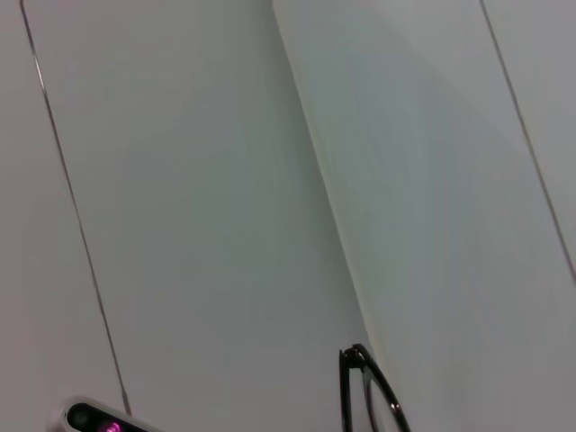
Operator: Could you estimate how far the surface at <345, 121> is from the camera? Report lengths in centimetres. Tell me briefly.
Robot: Roughly 75.5 centimeters from the viewpoint.
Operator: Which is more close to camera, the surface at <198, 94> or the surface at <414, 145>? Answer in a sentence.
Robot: The surface at <414, 145> is nearer the lens.
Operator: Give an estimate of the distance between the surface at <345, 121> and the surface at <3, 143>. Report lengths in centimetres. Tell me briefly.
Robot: Around 43.7 centimeters.
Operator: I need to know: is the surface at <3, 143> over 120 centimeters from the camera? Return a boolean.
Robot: false
